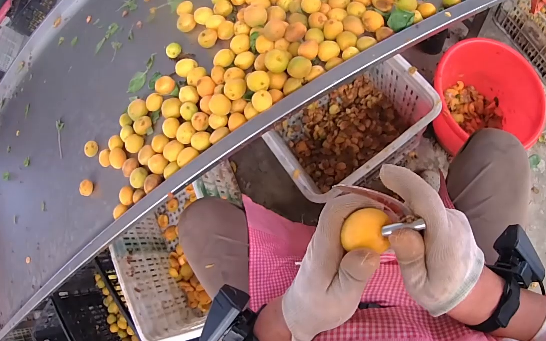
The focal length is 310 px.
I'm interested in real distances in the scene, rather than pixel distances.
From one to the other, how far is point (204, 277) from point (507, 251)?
0.440 metres

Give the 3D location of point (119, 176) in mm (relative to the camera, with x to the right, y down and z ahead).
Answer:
(-354, 10, 647)

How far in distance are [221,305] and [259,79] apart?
350 mm

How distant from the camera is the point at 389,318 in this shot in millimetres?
252

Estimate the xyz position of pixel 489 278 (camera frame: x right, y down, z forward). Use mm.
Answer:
(193, 97, 214)

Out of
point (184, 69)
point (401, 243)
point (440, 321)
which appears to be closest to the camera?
point (401, 243)

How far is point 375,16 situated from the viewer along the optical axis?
18.87 inches

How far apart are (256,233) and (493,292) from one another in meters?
0.392

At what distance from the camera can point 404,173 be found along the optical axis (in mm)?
206

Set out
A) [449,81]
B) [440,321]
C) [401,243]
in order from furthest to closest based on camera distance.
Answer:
[449,81] > [440,321] > [401,243]

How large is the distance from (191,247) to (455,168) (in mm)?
469

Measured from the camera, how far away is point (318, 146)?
863 mm

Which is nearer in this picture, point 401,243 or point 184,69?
point 401,243

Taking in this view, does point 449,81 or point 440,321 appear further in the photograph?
point 449,81

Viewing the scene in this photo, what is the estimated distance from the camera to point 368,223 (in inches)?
8.55

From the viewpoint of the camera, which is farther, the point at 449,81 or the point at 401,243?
the point at 449,81

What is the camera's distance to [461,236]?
0.626 ft

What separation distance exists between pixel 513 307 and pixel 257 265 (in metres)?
0.380

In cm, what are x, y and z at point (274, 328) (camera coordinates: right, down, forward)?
(-0.2, 14.4, 25.6)

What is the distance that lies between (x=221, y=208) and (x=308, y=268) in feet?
1.097

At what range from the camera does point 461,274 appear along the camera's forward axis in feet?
0.624

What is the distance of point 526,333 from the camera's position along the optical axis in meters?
0.191

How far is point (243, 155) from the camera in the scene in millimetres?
1007
